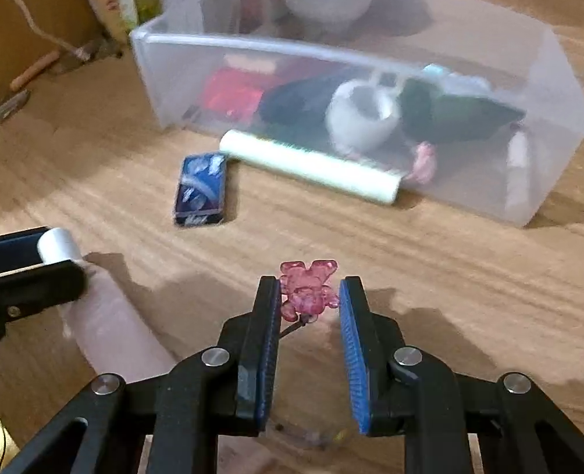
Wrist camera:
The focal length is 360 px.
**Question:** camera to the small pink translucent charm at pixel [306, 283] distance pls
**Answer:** About 13.2 centimeters.

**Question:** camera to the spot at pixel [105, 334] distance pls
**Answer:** About 13.2 centimeters.

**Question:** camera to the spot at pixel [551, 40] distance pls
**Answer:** About 17.1 centimeters.

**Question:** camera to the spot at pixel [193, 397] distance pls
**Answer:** About 6.7 centimeters.

